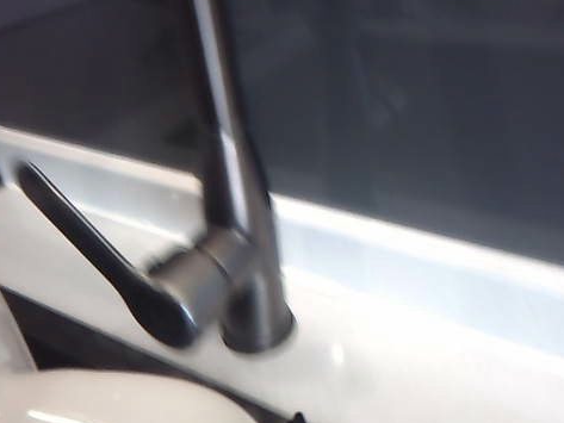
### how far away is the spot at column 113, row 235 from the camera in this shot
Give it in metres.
0.468 metres, roughly.

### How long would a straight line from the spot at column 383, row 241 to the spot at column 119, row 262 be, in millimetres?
Roughly 159 millimetres.

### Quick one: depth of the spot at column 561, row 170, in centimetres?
It's 26.5 centimetres away.

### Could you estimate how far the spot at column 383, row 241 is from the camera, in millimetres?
Depth: 338 millimetres.

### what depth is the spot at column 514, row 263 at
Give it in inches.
Around 11.8 inches.

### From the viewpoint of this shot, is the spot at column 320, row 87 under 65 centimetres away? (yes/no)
Yes

